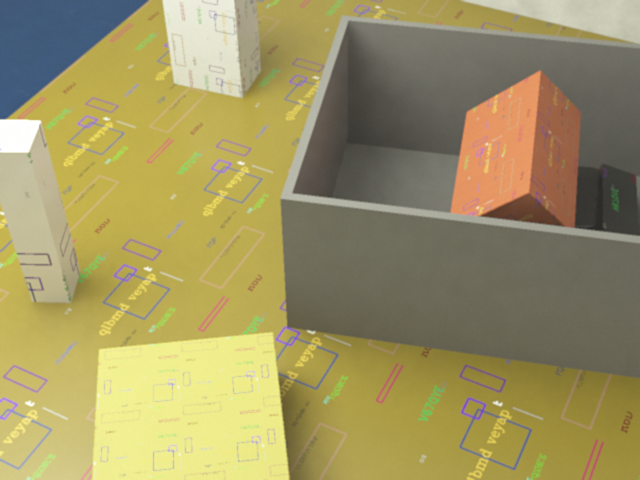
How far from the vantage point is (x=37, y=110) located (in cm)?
121.7

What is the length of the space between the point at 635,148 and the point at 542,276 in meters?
0.318

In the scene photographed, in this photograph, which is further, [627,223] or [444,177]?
[444,177]

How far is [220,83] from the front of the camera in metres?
1.226

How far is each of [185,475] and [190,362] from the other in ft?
0.373

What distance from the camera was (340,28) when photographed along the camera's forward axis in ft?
3.384

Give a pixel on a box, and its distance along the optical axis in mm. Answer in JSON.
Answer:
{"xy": [36, 213], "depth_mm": 898}

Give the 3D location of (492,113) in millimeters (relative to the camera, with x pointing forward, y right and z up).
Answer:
(961, 170, 125)

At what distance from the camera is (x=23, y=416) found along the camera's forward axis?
0.886 m

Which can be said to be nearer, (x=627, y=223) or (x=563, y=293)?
(x=563, y=293)

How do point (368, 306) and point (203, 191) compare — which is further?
point (203, 191)

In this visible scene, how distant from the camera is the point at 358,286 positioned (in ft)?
2.944

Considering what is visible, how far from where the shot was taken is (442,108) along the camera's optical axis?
1098 millimetres

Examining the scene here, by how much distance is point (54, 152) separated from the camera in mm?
1157

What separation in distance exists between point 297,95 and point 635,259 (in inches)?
21.72

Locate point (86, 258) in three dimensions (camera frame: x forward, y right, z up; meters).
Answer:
(1.030, -0.247, -0.020)

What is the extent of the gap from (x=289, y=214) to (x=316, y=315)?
0.130m

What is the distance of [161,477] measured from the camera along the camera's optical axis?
0.771 meters
